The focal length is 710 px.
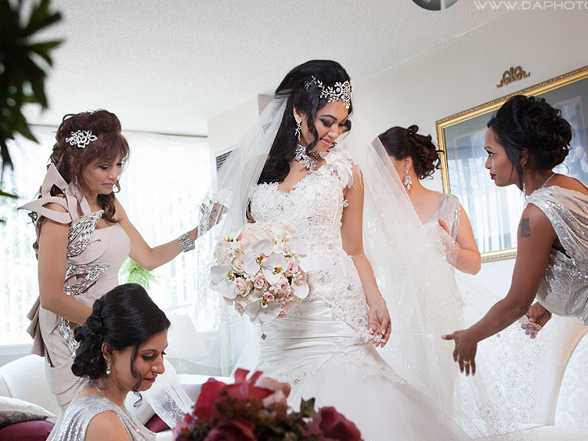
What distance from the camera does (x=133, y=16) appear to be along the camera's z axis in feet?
17.6

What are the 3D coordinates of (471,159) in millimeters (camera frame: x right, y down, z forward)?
(1462, -500, 5865)

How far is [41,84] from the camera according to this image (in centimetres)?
64

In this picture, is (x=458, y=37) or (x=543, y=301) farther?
(x=458, y=37)

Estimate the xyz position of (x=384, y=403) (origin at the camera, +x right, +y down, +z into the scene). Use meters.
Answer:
(0.29, 0.59, 2.27)

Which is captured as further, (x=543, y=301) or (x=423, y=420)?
(x=543, y=301)

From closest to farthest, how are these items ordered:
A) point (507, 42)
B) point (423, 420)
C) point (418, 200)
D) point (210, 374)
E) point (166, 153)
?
point (423, 420), point (418, 200), point (507, 42), point (210, 374), point (166, 153)

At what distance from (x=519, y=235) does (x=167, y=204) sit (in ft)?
21.8

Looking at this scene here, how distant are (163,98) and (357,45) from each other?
2.27 metres

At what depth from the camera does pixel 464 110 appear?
19.4 feet

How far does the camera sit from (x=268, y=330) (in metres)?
2.63

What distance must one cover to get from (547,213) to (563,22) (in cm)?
323

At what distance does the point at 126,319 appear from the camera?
75.5 inches

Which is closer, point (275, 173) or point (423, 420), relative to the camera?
point (423, 420)

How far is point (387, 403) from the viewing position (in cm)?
227

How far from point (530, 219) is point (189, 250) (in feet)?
4.67

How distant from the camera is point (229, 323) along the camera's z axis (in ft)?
9.92

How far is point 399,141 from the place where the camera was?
3961mm

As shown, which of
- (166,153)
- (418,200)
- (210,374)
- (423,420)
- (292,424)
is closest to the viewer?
(292,424)

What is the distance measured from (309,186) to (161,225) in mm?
6262

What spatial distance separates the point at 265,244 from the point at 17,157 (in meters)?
6.24

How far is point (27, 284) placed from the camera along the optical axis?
7.90 meters

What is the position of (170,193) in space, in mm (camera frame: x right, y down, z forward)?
(-1541, -329, 8792)
